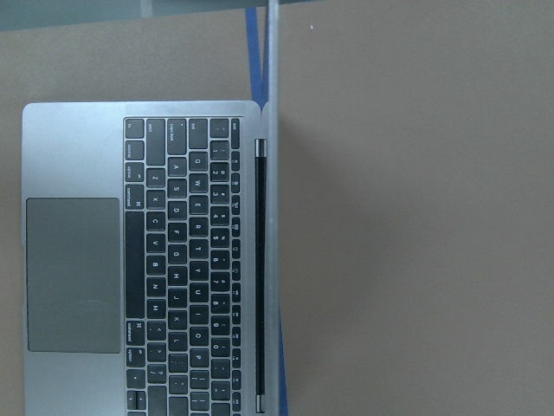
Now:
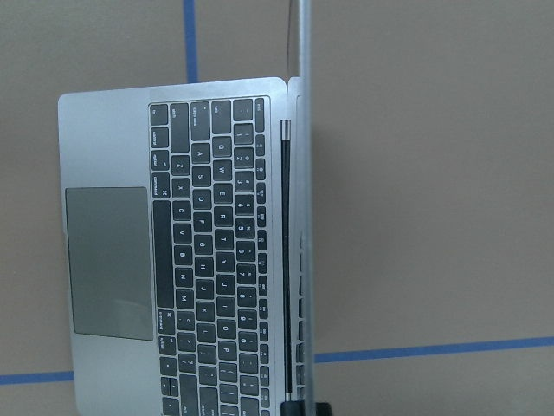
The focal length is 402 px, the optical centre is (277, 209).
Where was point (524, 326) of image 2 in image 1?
out of view
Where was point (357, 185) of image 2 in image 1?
[444, 246]
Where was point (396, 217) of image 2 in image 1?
[490, 282]
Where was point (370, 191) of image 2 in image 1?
[459, 252]
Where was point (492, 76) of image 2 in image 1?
out of view
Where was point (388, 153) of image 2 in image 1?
[477, 210]
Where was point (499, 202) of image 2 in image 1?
out of view
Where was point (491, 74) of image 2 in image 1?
out of view
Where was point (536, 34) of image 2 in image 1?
out of view
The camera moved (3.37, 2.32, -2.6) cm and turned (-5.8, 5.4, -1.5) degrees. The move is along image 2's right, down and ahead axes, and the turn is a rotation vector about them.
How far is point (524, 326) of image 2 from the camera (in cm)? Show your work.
Match in image 1: out of view, so can't triangulate
Depth ≈ 41.6 cm
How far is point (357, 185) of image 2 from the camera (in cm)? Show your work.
Match in image 1: (444, 246)
Lens distortion: small
Without the rotation = (444, 246) rotated by (5.8, -5.4, 1.5) degrees = (400, 208)
Parallax in x = 400 - 357 = 43 px
Pixels from centre = 400 - 277 = 123 px
Depth = (focal length · move right - pixels from centre · move ahead) / parallax = (402 · 3.37 - 123 · (-2.6)) / 43 = (1354.74 - (-319.8)) / 43 = 1674.54 / 43 = 38.9 cm
